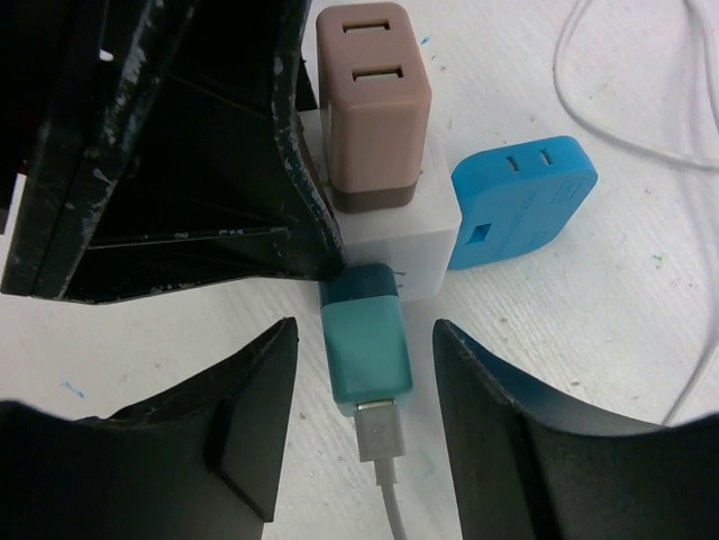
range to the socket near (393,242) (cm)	14
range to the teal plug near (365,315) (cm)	14
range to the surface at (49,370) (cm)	25
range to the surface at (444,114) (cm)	22
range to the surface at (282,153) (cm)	8
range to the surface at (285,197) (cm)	10
